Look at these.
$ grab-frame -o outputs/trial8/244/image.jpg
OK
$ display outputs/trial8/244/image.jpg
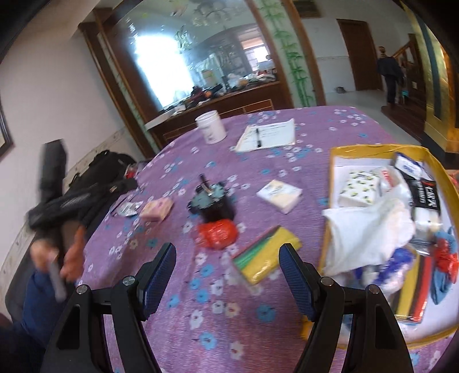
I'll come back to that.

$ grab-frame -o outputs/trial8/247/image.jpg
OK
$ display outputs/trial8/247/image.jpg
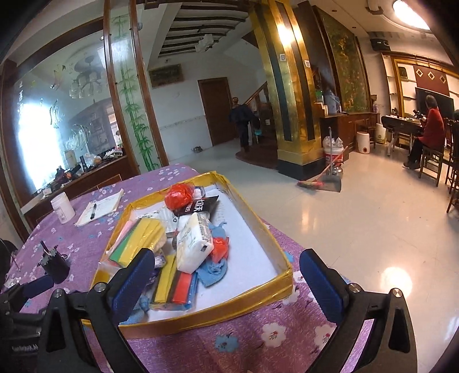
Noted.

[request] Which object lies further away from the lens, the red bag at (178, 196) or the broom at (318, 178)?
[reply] broom
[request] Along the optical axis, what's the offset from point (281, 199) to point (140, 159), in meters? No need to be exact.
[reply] -0.42
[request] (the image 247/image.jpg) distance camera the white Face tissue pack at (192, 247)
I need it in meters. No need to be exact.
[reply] 0.17
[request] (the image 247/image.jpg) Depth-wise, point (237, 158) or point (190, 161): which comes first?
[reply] point (237, 158)
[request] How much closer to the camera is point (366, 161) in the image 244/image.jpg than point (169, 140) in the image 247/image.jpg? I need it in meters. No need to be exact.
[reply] 4.04
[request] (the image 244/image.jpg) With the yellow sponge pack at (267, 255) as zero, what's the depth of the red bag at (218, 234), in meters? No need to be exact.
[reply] 0.04
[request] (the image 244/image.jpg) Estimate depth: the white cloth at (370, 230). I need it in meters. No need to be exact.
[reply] 0.14
